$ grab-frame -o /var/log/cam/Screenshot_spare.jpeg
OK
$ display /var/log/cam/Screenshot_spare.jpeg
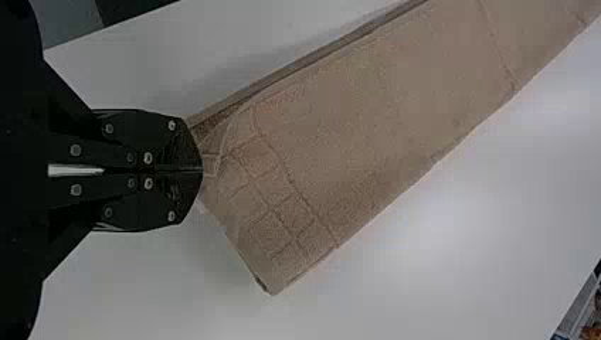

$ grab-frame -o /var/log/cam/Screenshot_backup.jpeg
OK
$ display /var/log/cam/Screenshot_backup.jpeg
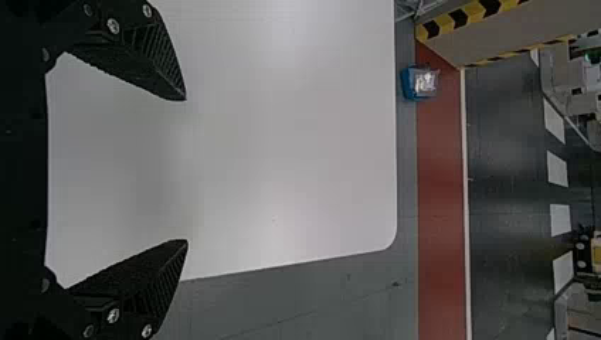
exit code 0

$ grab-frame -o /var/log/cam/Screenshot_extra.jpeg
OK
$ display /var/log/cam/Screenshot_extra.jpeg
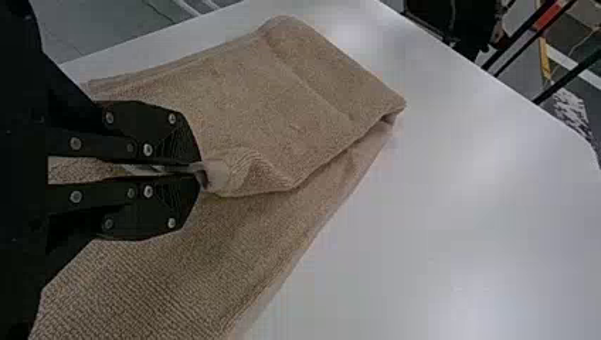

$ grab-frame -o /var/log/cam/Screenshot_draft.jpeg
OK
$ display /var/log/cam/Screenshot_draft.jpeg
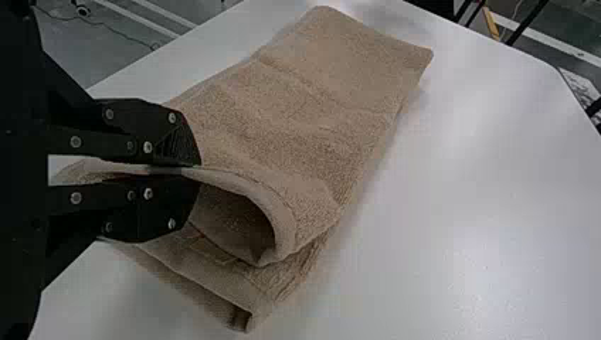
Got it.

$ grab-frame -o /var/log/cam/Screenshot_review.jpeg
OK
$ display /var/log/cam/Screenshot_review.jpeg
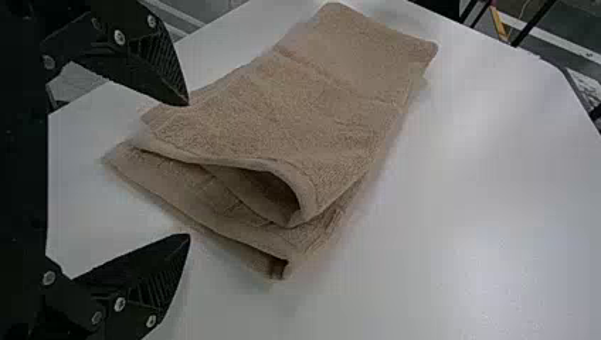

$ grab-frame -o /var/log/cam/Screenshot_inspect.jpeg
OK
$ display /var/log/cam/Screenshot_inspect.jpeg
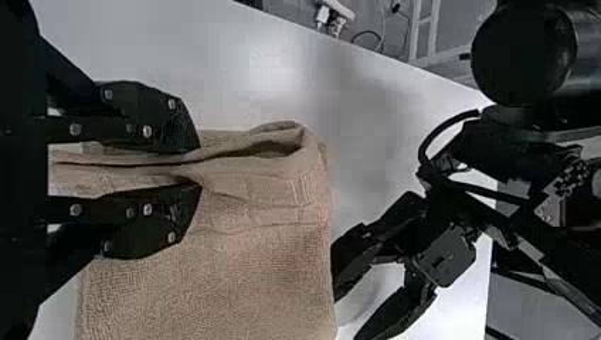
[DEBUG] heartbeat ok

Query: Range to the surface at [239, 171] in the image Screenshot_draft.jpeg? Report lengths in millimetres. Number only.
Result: 222
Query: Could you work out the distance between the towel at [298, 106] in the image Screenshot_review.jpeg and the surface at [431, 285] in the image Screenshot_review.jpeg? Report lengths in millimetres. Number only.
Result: 197
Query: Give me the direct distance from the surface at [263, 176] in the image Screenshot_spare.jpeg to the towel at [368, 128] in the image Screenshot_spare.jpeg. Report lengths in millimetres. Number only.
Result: 121
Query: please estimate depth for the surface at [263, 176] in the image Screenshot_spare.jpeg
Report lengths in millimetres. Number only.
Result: 258
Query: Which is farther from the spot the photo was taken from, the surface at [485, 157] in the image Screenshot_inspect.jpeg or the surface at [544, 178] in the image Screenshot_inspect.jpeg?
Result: surface at [485, 157] in the image Screenshot_inspect.jpeg
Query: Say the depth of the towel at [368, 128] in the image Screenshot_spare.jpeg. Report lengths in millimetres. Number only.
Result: 309
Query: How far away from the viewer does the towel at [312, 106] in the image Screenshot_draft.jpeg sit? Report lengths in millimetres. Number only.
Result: 308
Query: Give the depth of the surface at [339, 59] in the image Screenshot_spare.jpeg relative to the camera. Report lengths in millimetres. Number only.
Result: 297
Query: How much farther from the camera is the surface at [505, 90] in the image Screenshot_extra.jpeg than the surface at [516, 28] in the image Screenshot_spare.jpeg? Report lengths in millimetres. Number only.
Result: 137
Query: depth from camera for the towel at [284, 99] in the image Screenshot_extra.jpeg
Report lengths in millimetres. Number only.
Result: 314
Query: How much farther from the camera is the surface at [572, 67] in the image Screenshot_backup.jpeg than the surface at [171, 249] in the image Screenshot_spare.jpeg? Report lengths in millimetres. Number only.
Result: 5225
